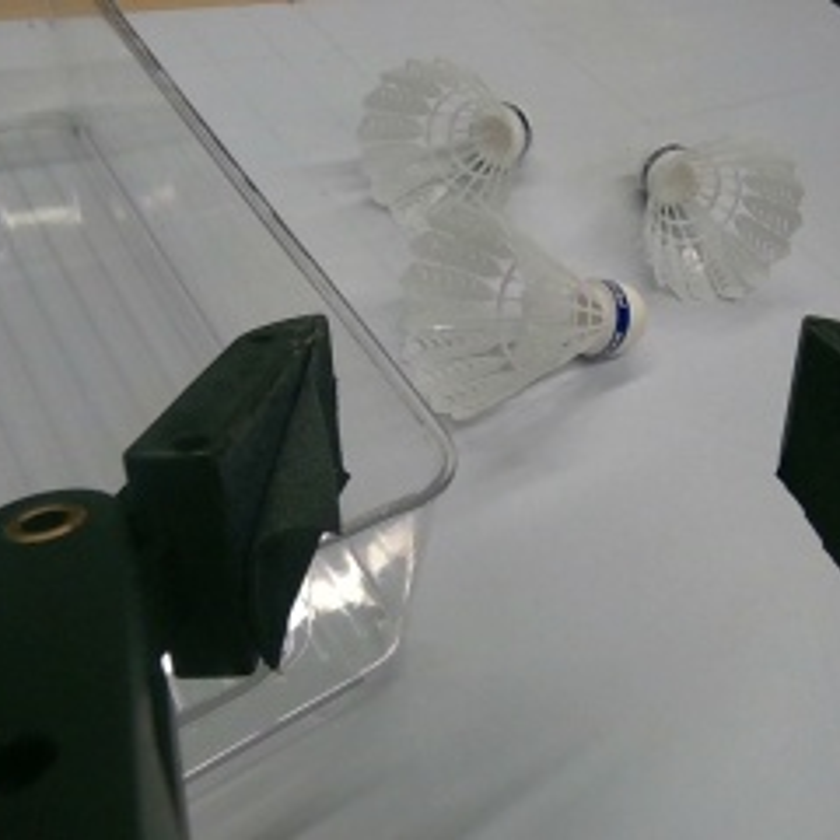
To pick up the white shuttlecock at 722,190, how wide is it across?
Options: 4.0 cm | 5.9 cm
5.9 cm
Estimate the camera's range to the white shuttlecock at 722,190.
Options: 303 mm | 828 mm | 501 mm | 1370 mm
303 mm
